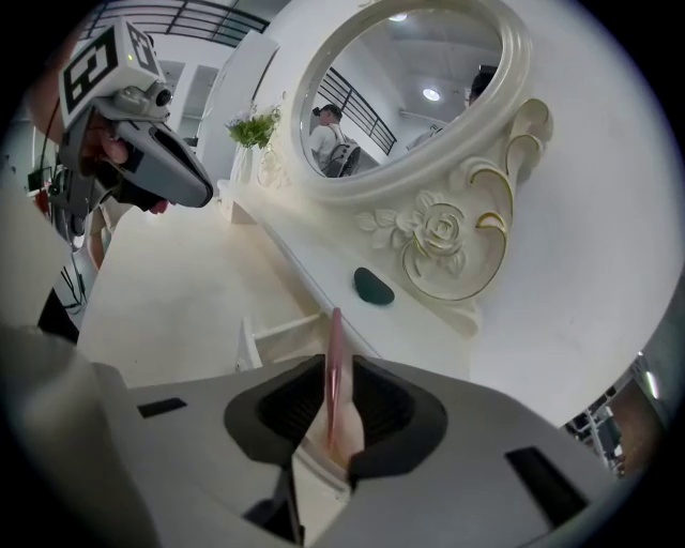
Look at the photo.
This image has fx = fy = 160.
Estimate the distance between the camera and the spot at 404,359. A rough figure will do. Approximately 12 cm.
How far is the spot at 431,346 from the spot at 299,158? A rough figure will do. Approximately 44 cm.
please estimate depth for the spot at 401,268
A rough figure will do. Approximately 22 cm.
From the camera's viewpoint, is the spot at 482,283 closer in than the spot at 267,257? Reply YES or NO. YES.
